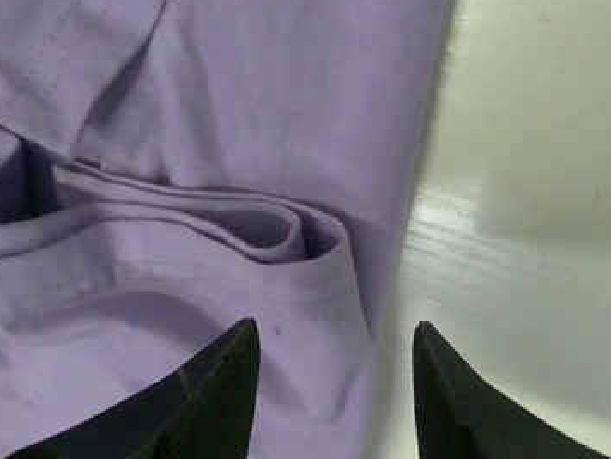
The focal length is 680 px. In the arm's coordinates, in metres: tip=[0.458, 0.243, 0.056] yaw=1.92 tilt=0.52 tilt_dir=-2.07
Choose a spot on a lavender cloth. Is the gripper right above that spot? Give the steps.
Lavender cloth: pixel (157, 54)
Going straight down, the gripper lands at: (387, 261)
Gap right in the image ≈ -0.059 m
Gap up in the image ≈ 0.051 m
Image right, in the arm's axes = (cos(yaw), sin(yaw)) = (cos(1.92), sin(1.92)) = (-0.342, 0.940)
Image up, in the arm's axes = (-sin(yaw), cos(yaw)) = (-0.940, -0.342)
Move = gap right × image right + gap up × image up = -0.059 × (-0.342, 0.940) + 0.051 × (-0.940, -0.342) = (-0.028, -0.073) m
New position = tip + move = (0.458, 0.243) + (-0.028, -0.073) = (0.430, 0.170) m
Distance to move = √((-0.028)² + (-0.073)²) = 0.078 m
Lined up (within 0.02 m)? 0.078 ≥ 0.02, so no
